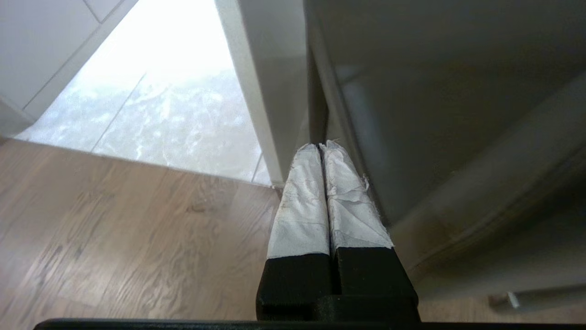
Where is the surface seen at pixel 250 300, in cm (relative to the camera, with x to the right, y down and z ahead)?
(-11.4, 34.6, 77.9)

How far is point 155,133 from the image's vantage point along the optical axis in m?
1.092

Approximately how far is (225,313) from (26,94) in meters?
1.139

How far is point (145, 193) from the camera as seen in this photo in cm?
96.9

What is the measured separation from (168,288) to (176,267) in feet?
0.193

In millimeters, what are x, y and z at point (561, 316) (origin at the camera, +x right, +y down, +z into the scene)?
(644, 355, 711)

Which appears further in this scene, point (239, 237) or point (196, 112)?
point (196, 112)

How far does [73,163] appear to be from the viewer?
105.5 centimetres

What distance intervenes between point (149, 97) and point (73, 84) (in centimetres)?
38.5

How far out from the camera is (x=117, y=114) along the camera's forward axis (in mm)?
1153

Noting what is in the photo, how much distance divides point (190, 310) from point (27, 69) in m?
1.109

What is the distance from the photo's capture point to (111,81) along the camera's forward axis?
1254 mm

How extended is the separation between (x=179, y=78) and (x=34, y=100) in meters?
0.567

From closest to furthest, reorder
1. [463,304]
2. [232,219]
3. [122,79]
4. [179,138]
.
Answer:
[463,304] < [232,219] < [179,138] < [122,79]

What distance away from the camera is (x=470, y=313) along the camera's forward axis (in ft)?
2.404

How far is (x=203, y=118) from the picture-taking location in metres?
1.110

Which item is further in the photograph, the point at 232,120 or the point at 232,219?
the point at 232,120

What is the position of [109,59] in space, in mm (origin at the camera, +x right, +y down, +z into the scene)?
(-825, -489, 1328)

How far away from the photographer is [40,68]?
3.847ft

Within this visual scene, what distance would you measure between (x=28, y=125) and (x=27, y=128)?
0.45 inches

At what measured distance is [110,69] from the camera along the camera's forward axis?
4.237 feet

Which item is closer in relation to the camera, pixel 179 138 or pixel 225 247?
pixel 225 247

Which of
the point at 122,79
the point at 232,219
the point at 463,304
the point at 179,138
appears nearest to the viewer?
the point at 463,304
